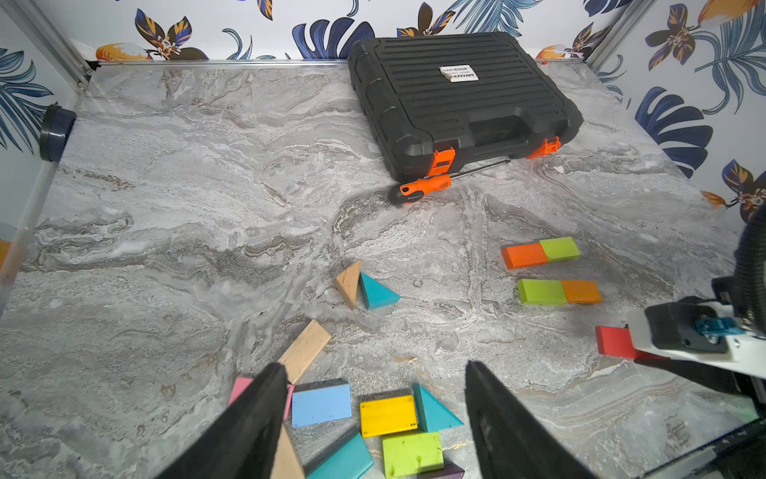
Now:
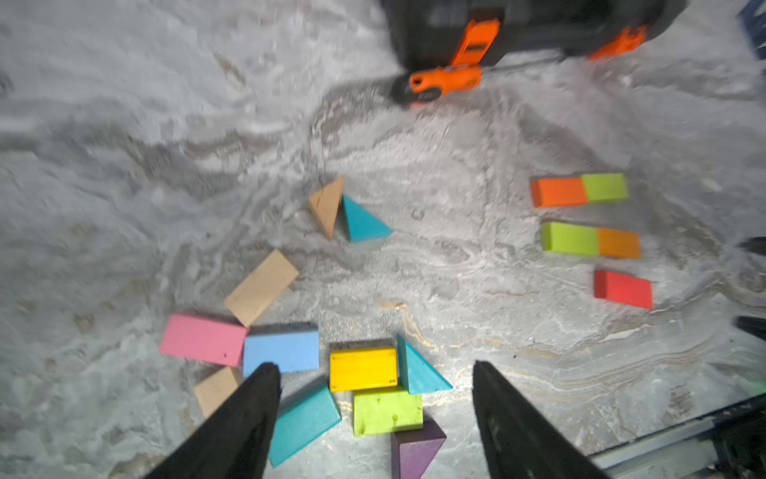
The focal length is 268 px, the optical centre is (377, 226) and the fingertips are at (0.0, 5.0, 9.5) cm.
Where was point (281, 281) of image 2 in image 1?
[318, 345]
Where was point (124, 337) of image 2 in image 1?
[197, 402]
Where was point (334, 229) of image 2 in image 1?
[355, 300]
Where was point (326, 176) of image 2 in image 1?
[346, 261]
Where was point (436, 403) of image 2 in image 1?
[454, 447]
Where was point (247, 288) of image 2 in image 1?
[292, 353]
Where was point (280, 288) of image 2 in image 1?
[317, 351]
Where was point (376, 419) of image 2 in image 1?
[403, 461]
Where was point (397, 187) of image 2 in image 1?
[400, 264]
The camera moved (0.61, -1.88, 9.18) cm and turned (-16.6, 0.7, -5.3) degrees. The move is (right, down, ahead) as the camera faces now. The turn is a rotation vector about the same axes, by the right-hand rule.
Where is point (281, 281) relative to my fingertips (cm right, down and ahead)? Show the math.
Same point in image 1: (318, 345)
Lens distortion: small
Corrected for the turn = (318, 345) rotated by (16.6, -0.7, 5.3) degrees = (313, 255)
Shift in x = 313 - 281 = 32 px
Pixels from centre = 313 - 377 = -64 px
Depth = (focal length × move right - pixels from centre × move ahead) / shift = (268 × 0.61 - (-64) × 9.18) / 32 = (163.48 - (-587.52)) / 32 = 751 / 32 = 23.5 cm
Right of the camera ≈ -8.4 cm
Down from the camera ≈ 4.6 cm
From the fingertips = (right, down, depth) - fingertips = (-8.4, 4.6, 23.5) - (0.0, 5.0, 9.5) = (-8.4, -0.4, 14.0) cm
Is that point where the fingertips would close? no
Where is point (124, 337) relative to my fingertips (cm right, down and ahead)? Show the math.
Same point in image 1: (197, 402)
Lens distortion: small
Corrected for the turn = (197, 402) rotated by (16.6, -0.7, 5.3) degrees = (204, 293)
Shift in x = 204 - 124 = 80 px
Pixels from centre = 204 - 377 = -173 px
Depth = (focal length × move right - pixels from centre × move ahead) / shift = (268 × 0.61 - (-173) × 9.18) / 80 = (163.48 - (-1588.14)) / 80 = 1751.62 / 80 = 21.9 cm
Right of the camera ≈ -20.7 cm
Down from the camera ≈ 8.5 cm
From the fingertips = (right, down, depth) - fingertips = (-20.7, 8.5, 21.9) - (0.0, 5.0, 9.5) = (-20.7, 3.5, 12.4) cm
Is that point where the fingertips would close? no
